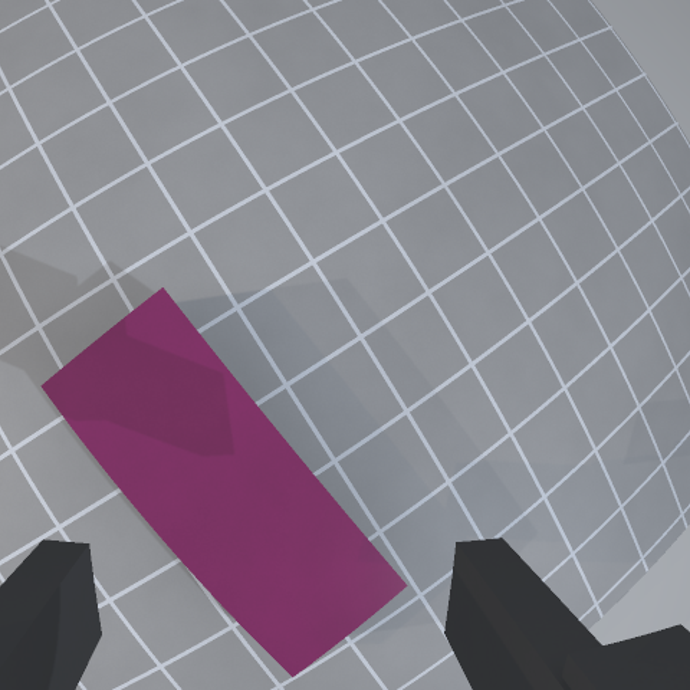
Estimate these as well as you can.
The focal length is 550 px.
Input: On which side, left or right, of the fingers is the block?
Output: Left
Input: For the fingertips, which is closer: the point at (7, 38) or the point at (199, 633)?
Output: The point at (199, 633)
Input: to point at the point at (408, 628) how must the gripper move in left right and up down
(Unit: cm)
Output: Right by 5.8 cm and down by 7.7 cm
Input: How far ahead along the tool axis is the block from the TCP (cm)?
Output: Around 6.9 cm
